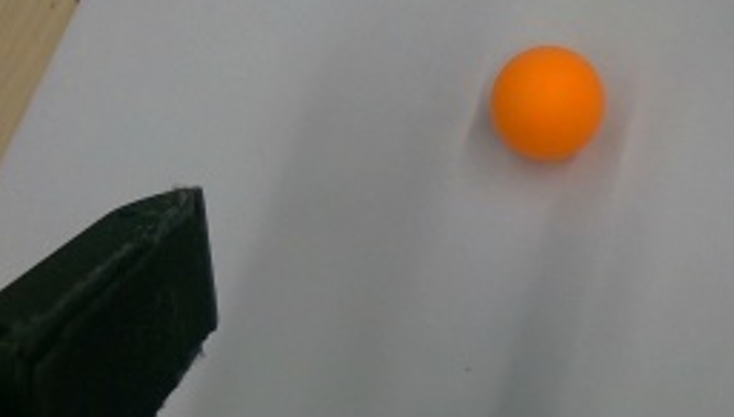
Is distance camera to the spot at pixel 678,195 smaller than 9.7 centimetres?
no
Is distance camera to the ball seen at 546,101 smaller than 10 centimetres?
no
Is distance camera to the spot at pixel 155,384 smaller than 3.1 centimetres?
no
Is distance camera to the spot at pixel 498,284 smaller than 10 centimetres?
no
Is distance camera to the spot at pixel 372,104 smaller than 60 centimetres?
yes
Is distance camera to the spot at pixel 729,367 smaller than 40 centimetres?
yes
